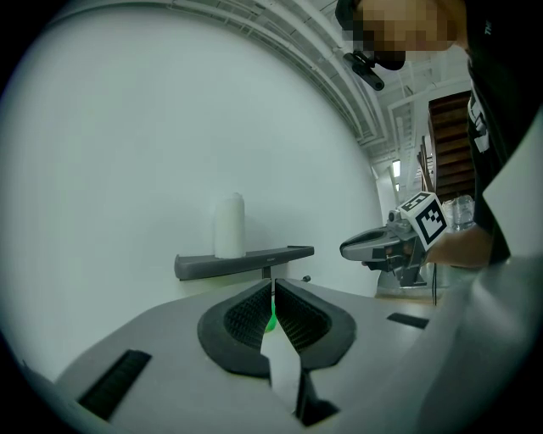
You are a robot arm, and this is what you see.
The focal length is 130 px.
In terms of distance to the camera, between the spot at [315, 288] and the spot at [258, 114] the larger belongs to the spot at [258, 114].
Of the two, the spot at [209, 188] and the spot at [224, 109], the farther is the spot at [224, 109].
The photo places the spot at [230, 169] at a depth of 28.6 cm.
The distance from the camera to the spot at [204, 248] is 22.6 cm.
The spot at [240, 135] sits 31.8 cm from the camera.
